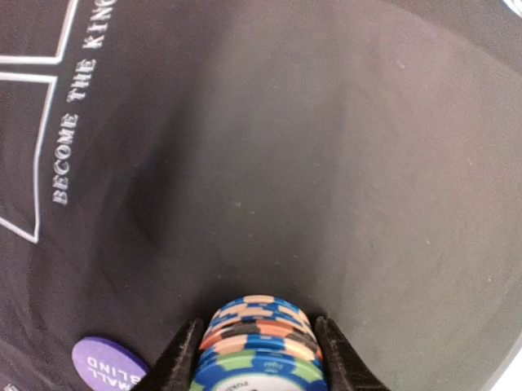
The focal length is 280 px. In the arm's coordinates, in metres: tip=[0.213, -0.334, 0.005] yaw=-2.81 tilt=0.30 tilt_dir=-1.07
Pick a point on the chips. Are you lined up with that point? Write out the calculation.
Chips: pixel (257, 322)
Spot straight below the gripper: (259, 331)
Offset right in the image ≈ 0.000 m
Offset up in the image ≈ 0.019 m
Image right, in the arm's axes = (cos(yaw), sin(yaw)) = (cos(-2.81), sin(-2.81)) = (-0.946, -0.326)
Image up, in the arm's axes = (-sin(yaw), cos(yaw)) = (0.326, -0.946)
Move = offset right × image right + offset up × image up = 0.000 × (-0.946, -0.326) + 0.019 × (0.326, -0.946) = (0.006, -0.018) m
New position = tip + move = (0.213, -0.334) + (0.006, -0.018) = (0.219, -0.352) m
Length of the move = √(0.006² + (-0.018)²) = 0.019 m
Lined up (within 0.02 m)? 0.019 < 0.02, so yes
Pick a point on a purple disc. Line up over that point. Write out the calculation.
Purple disc: pixel (107, 367)
Spot straight below the gripper: (259, 331)
Offset right in the image ≈ -0.072 m
Offset up in the image ≈ -0.031 m
Image right, in the arm's axes = (cos(yaw), sin(yaw)) = (cos(-2.81), sin(-2.81)) = (-0.946, -0.326)
Image up, in the arm's axes = (-sin(yaw), cos(yaw)) = (0.326, -0.946)
Move = offset right × image right + offset up × image up = -0.072 × (-0.946, -0.326) + (-0.031) × (0.326, -0.946) = (0.058, 0.053) m
New position = tip + move = (0.213, -0.334) + (0.058, 0.053) = (0.271, -0.281) m
Length of the move = √(0.058² + 0.053²) = 0.079 m
Lined up to begin with (within 0.02 m)? 0.079 ≥ 0.02, so no
